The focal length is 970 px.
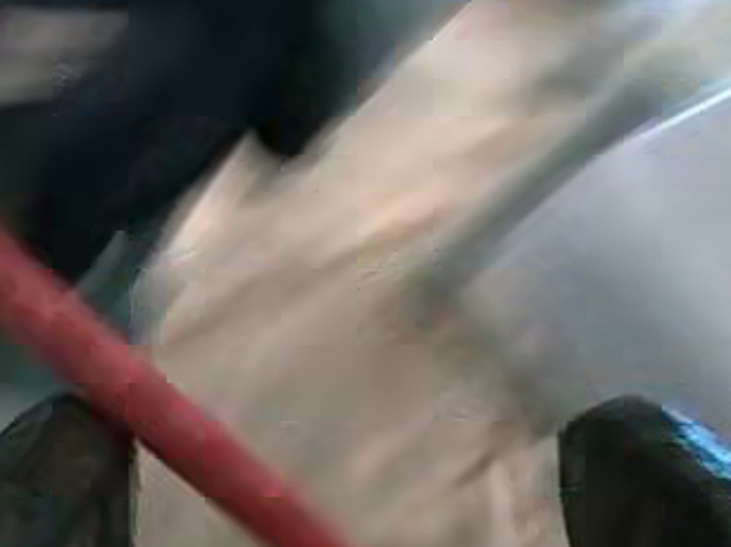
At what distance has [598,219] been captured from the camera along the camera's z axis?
0.217m

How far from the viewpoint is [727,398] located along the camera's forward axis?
20.4 centimetres

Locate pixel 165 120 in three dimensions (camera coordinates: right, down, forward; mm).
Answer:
(-83, -63, 401)

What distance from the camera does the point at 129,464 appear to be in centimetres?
8.5

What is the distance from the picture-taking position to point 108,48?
397mm

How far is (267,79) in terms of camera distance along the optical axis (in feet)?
1.559

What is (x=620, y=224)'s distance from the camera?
0.694 ft

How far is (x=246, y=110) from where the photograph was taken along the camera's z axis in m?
0.464

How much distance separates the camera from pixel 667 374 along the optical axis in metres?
0.210

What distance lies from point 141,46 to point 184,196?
0.067m

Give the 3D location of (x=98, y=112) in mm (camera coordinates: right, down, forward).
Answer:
(-104, -62, 375)

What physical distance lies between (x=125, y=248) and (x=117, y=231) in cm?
1.3

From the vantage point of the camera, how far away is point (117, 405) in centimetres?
8.7

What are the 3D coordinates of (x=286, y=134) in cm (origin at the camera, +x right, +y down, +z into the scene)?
(-4.3, -7.3, 52.2)
